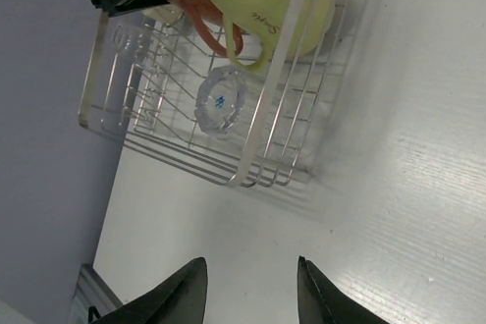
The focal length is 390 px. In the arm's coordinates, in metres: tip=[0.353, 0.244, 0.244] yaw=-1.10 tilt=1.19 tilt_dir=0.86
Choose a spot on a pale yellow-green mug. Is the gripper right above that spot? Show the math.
Pale yellow-green mug: at (254, 8)
Where the gripper would land: (454, 275)
Error right in the picture ≈ -0.113 m
Error up in the picture ≈ 0.237 m
Picture right, in the arm's axes = (cos(yaw), sin(yaw)) = (cos(-1.10), sin(-1.10)) = (0.454, -0.891)
Picture up, in the arm's axes = (-sin(yaw), cos(yaw)) = (0.891, 0.454)
Move = error right × picture right + error up × picture up = -0.113 × (0.454, -0.891) + 0.237 × (0.891, 0.454) = (0.160, 0.208) m
Target = tip + move = (0.353, 0.244) + (0.160, 0.208) = (0.513, 0.452) m
Distance to move = √(0.160² + 0.208²) = 0.262 m
Lined up (within 0.02 m)? 0.262 ≥ 0.02, so no
